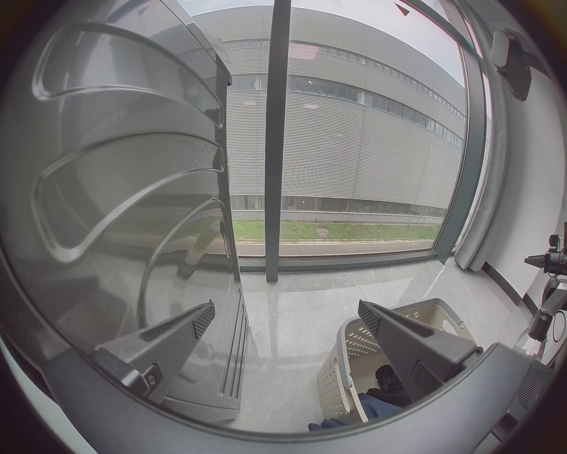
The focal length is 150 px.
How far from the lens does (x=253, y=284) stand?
31.95 inches

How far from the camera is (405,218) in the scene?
90.0 cm

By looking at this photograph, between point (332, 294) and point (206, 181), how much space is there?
793 millimetres

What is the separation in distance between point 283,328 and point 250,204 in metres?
0.597

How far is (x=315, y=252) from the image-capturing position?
3.166ft

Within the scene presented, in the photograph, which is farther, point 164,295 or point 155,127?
point 164,295

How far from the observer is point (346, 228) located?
900 millimetres

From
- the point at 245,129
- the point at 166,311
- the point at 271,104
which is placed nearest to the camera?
the point at 166,311

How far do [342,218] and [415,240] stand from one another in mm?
760

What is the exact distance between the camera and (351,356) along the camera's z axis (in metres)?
0.426

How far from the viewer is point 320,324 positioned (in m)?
0.606

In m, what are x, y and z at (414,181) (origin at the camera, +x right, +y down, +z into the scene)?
(0.842, -0.289, 0.780)

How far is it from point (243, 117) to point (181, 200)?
0.612m

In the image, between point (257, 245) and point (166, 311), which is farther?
point (257, 245)

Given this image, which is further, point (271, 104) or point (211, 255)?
point (271, 104)

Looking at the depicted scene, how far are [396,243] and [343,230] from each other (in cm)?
50.2

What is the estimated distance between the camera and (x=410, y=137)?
65.2cm

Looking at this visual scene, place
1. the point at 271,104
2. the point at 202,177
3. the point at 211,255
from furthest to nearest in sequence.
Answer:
the point at 271,104 > the point at 211,255 > the point at 202,177

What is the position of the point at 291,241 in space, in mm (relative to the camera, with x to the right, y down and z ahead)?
(53, 91, 917)

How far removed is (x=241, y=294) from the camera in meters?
0.466

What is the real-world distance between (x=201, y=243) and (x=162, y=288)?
97mm

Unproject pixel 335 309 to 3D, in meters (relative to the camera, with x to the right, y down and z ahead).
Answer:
(0.255, 0.405, 0.675)

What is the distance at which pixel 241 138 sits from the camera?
2.018 ft
